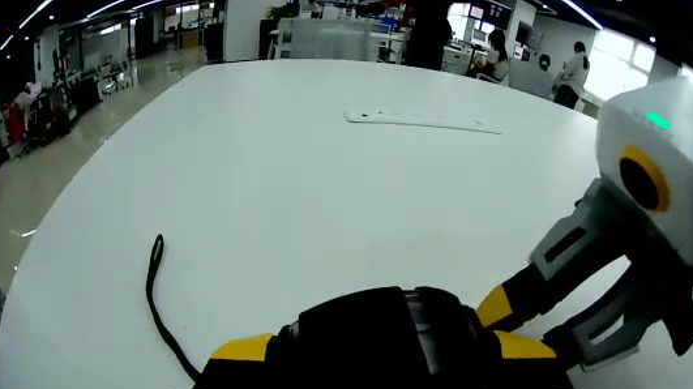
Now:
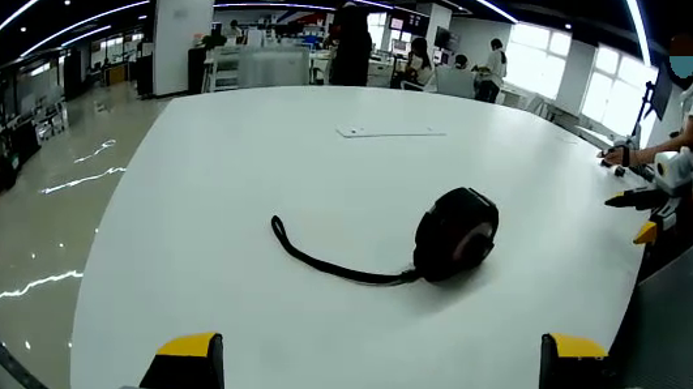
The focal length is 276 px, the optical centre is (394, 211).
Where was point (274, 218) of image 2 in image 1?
[158, 239]
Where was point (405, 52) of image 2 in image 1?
[484, 44]
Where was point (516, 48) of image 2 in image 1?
[599, 56]
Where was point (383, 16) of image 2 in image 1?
[466, 7]
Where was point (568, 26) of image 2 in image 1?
[652, 40]
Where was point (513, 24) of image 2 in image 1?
[597, 30]
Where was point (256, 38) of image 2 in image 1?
[331, 14]
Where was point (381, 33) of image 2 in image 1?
[464, 24]
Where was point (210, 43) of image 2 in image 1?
[277, 15]
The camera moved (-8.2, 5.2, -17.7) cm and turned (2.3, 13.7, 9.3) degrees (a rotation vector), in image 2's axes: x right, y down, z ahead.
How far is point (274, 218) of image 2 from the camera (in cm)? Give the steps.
Same point in image 1: (158, 239)
Lens distortion: too large to triangulate
Depth by eye ≈ 28.6 cm
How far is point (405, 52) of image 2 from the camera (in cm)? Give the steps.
Same point in image 1: (484, 44)
Lens distortion: too large to triangulate
Depth by eye ≈ 330.9 cm
